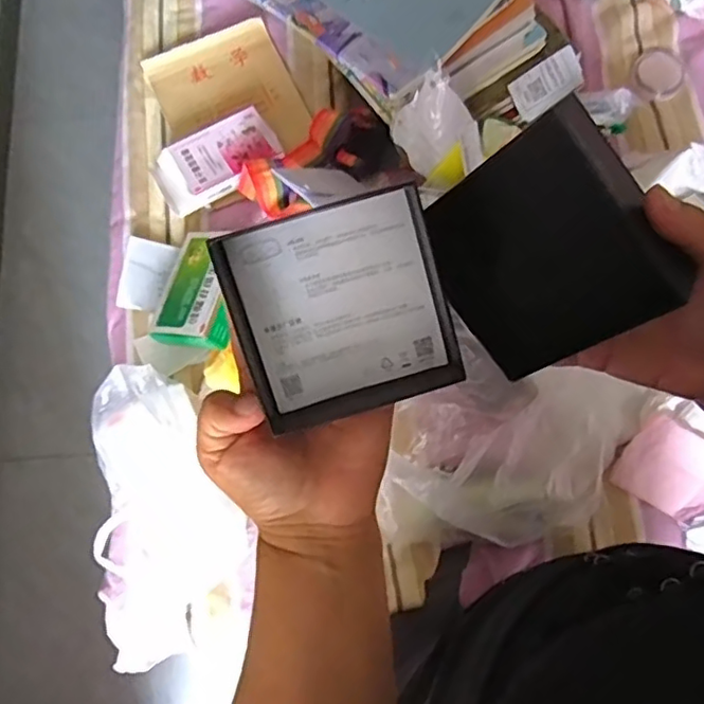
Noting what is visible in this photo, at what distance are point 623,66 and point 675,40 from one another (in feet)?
0.310

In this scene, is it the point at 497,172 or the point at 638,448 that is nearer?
the point at 497,172

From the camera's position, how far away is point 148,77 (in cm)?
94.1

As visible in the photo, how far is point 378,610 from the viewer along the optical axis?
318 mm

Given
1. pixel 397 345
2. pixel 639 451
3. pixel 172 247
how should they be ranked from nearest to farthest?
pixel 397 345 < pixel 639 451 < pixel 172 247

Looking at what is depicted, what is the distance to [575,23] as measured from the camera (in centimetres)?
91.6

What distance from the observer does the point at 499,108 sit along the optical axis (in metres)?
0.793

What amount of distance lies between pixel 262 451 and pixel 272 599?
7.4 centimetres

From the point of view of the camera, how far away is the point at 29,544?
4.324 ft

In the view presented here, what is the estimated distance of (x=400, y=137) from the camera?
748 millimetres

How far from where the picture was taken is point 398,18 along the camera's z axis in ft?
2.503

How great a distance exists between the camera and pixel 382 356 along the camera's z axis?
324 mm

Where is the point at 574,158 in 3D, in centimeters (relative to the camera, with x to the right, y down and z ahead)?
(9.3, -8.1, 26.1)

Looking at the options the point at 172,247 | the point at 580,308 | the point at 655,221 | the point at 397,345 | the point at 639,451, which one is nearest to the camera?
the point at 655,221

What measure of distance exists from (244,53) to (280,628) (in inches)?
34.11

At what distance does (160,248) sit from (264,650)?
0.656 m

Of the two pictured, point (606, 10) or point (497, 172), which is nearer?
point (497, 172)

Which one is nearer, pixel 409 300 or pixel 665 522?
pixel 409 300

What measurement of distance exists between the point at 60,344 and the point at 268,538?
128.1cm

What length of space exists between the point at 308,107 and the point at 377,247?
2.283 feet

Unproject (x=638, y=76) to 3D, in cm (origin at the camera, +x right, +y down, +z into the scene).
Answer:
(40.8, -39.1, 87.9)

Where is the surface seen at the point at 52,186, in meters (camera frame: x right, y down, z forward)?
(-0.700, -0.387, 1.524)

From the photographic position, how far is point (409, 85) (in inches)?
27.82
